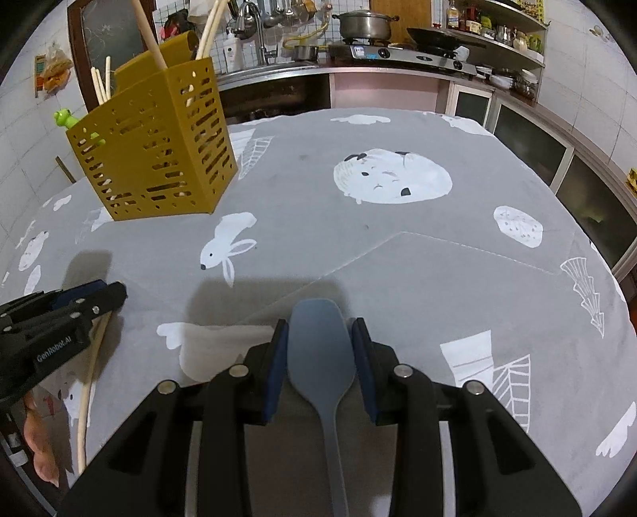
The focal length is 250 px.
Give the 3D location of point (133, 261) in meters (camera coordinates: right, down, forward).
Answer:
(-0.158, 0.000, 0.165)

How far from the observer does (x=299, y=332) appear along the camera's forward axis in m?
0.113

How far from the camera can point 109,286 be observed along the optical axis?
13.0 cm

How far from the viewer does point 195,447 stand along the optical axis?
0.275ft

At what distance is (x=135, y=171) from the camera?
0.159 m

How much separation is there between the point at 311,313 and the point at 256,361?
0.041 meters

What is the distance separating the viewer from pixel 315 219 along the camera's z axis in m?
0.176

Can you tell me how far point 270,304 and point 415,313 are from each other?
0.270ft

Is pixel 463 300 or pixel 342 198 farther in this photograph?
pixel 342 198

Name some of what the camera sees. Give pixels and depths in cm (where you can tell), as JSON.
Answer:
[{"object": "green-handled utensil", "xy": [66, 119]}, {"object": "grey-blue spatula", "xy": [320, 350], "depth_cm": 10.9}]

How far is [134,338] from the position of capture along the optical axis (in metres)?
0.123

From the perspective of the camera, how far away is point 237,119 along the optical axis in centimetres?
88.0

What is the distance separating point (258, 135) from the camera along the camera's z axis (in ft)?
0.890

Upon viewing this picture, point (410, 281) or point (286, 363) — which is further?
point (410, 281)

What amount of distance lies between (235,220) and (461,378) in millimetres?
185

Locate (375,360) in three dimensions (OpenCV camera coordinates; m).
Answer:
(0.020, 0.036, 0.082)

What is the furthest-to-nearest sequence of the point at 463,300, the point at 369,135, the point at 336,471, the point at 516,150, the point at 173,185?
the point at 516,150 > the point at 369,135 > the point at 173,185 > the point at 463,300 > the point at 336,471

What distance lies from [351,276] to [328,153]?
0.490 ft
